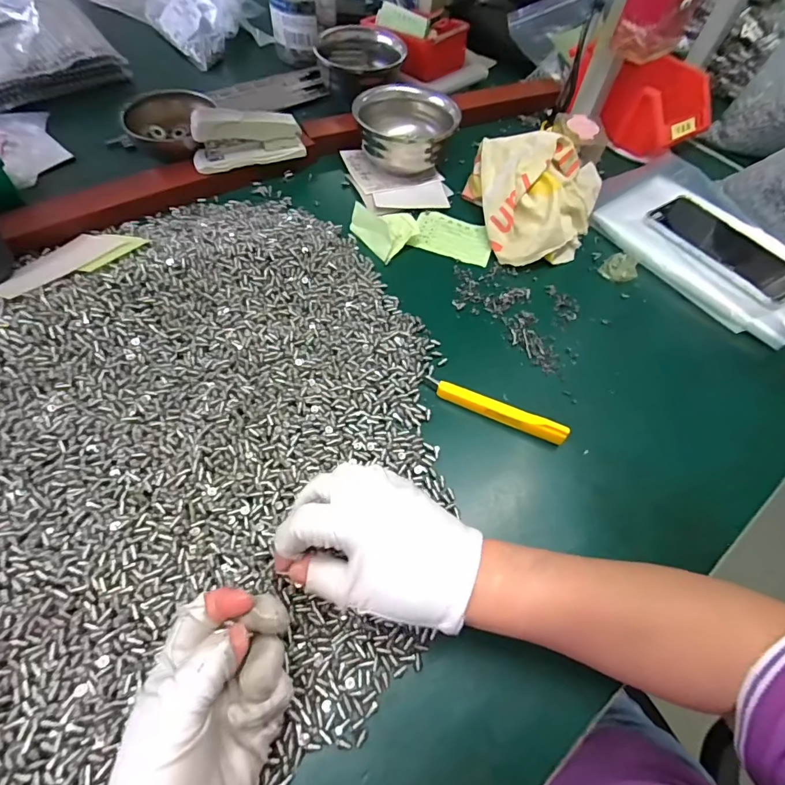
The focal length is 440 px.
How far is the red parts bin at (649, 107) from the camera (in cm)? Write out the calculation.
Edges: (600, 110), (711, 110)
Actual span ≈ 15.0 cm
Span in pixels = 711 − 600 = 111 px
Distance from the camera = focal length × actual span / span in pixels = 440 × 15.0 / 111 = 59.5 cm
